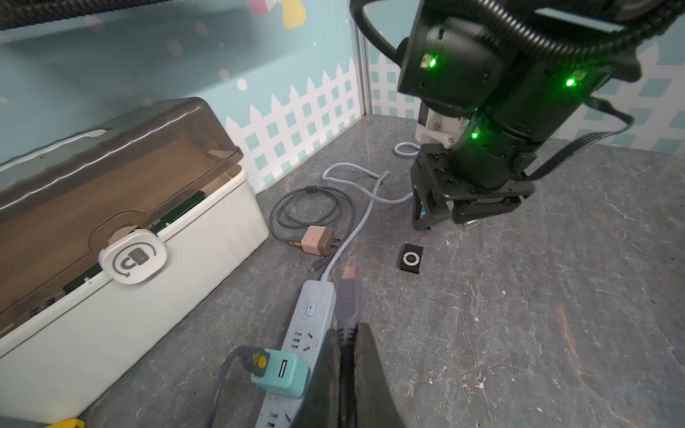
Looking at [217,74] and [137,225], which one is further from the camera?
[217,74]

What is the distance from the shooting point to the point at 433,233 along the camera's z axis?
38.9 cm

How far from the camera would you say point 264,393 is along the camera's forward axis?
10.45 inches

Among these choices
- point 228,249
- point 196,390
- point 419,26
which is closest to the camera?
point 419,26

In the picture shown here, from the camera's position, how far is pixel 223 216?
0.340 m

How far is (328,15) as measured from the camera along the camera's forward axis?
0.616m

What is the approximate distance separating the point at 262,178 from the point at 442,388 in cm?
52.6

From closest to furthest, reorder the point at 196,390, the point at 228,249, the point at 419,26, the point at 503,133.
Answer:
the point at 419,26
the point at 503,133
the point at 196,390
the point at 228,249

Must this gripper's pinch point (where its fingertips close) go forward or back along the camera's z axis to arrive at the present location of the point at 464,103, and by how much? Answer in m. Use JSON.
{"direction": "forward", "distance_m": 0.050}

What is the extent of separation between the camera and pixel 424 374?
25.5 cm

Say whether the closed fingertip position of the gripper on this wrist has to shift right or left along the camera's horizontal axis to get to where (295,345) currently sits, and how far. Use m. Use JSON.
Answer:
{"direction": "left", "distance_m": 0.057}

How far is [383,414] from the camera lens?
5.9 centimetres

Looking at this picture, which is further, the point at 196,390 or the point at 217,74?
the point at 217,74

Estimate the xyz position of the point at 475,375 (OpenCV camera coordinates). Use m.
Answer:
(0.133, 0.163, 0.246)

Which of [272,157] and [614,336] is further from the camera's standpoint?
[272,157]

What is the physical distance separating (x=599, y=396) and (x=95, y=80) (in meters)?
0.688

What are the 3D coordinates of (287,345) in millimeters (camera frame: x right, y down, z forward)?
(-67, 147, 271)

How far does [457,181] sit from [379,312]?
183mm

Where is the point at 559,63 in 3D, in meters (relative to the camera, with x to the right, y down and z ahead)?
(0.113, -0.072, 0.127)

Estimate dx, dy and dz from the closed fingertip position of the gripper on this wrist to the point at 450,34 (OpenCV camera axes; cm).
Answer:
(5.6, -13.8, 3.4)

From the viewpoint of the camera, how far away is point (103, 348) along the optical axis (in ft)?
0.882

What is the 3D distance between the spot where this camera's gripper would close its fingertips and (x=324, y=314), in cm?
21.0

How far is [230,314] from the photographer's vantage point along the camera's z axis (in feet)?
1.122

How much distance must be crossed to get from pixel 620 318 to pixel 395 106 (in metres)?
0.676

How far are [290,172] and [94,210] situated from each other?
15.36 inches

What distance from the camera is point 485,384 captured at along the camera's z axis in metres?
0.240

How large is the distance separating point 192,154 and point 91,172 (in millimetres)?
90
